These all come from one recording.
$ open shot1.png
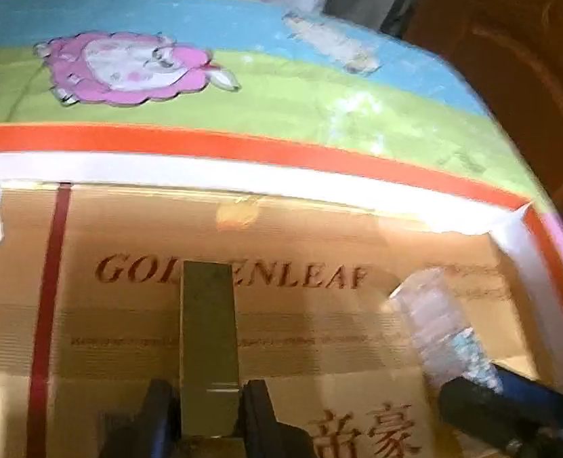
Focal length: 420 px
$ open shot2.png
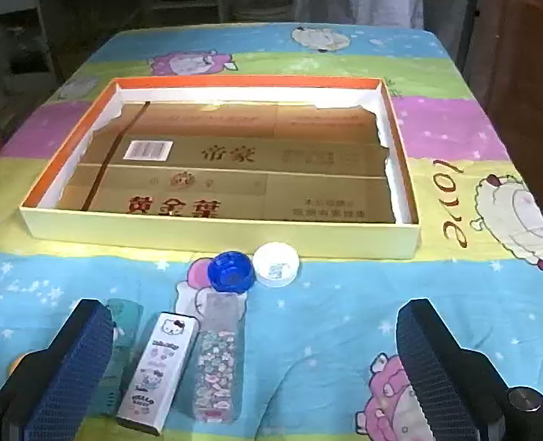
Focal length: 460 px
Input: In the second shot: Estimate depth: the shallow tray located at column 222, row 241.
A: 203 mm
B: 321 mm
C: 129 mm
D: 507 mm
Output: B
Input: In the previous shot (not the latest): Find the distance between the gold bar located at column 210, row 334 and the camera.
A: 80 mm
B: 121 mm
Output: B
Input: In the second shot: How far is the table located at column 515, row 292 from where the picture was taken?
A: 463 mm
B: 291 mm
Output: B
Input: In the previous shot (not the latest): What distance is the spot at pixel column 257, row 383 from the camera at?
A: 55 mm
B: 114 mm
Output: B
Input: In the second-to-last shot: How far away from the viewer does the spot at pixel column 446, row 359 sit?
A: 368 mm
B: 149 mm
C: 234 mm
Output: B
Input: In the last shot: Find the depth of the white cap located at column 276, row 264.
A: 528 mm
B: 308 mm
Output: B
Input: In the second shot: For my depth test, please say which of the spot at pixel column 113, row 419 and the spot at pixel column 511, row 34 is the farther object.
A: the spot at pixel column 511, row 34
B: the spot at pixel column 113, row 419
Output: A
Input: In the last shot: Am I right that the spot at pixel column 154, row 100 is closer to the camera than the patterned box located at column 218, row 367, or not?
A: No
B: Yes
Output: A
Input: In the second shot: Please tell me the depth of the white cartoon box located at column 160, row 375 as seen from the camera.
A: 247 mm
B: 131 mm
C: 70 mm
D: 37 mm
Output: A
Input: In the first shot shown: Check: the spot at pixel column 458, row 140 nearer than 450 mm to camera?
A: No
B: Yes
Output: B
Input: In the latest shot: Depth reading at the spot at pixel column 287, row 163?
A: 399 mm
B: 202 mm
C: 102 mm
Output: A
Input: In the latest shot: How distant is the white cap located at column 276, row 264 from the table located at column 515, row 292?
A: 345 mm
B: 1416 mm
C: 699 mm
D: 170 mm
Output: D
